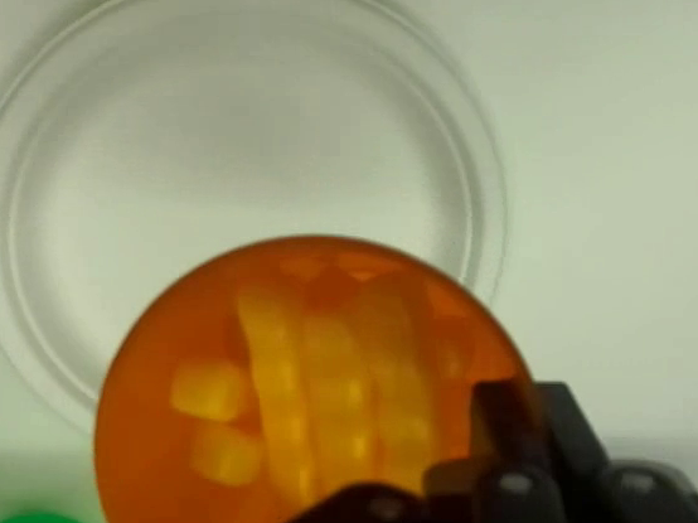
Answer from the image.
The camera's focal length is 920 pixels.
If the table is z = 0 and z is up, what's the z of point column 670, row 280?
0.0 cm
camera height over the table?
29.6 cm
